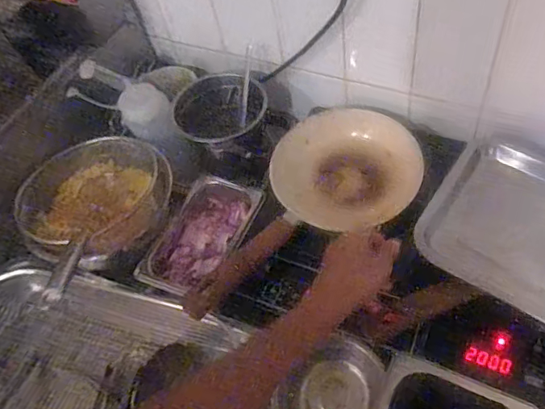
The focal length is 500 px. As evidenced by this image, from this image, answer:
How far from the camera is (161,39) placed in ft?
2.883

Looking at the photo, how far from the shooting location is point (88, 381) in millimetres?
686

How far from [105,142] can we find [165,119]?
0.089 meters

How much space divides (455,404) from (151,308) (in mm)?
401

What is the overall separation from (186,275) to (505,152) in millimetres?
461

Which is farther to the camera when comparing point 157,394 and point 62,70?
point 62,70

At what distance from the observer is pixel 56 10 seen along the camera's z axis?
0.767 metres

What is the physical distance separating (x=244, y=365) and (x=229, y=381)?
2.4 centimetres

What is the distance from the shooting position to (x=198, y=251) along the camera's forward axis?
0.722 m

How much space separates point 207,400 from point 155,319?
0.539ft

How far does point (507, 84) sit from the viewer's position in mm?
610

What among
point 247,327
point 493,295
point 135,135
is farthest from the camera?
point 135,135

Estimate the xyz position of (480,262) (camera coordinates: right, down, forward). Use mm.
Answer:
(251, 70, 574)

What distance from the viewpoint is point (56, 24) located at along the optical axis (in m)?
0.779

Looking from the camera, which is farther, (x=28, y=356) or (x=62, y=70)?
(x=62, y=70)

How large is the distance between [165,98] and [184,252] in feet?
0.755

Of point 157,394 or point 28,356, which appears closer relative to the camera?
point 157,394

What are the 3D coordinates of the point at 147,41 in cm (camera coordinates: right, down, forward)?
(-20.7, -27.7, 86.1)

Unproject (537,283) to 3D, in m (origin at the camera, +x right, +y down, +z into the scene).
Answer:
(0.312, 0.093, 0.553)

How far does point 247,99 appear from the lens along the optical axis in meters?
0.765

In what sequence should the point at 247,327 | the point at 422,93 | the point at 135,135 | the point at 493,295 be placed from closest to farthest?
1. the point at 493,295
2. the point at 247,327
3. the point at 422,93
4. the point at 135,135

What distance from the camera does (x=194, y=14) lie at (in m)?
0.866

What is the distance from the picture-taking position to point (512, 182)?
600mm
